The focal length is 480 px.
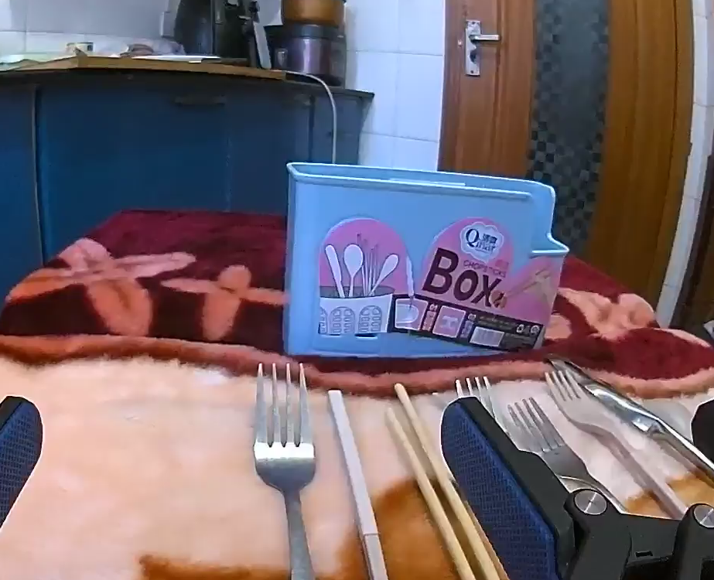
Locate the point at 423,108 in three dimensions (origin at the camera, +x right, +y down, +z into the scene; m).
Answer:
(0.247, -0.605, 1.542)

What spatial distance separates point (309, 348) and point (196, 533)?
151 millimetres

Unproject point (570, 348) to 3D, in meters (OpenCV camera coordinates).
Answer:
(0.156, 0.042, 0.320)

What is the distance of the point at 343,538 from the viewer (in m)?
0.16

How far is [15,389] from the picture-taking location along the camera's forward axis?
19.4 cm

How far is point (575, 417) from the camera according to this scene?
0.24m

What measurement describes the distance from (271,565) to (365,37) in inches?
66.51

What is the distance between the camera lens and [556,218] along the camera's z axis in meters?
1.45

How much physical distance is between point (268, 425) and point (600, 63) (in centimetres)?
151.7

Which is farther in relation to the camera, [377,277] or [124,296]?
[124,296]

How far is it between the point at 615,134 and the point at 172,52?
134.8 cm

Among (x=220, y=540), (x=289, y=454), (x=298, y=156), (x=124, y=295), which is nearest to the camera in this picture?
(x=220, y=540)

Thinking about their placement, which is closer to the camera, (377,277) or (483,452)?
(483,452)

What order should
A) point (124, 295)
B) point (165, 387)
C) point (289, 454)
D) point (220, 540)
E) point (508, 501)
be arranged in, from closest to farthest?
1. point (508, 501)
2. point (220, 540)
3. point (289, 454)
4. point (165, 387)
5. point (124, 295)

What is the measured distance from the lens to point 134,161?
743mm

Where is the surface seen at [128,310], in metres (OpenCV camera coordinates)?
(-0.154, 0.015, 0.299)

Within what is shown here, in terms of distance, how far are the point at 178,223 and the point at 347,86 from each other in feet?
4.27

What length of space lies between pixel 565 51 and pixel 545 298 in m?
1.31

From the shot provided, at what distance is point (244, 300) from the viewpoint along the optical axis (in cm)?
33.8

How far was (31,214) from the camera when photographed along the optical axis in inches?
22.64

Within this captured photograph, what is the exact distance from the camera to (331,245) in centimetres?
26.3

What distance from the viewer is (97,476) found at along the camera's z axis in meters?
0.16
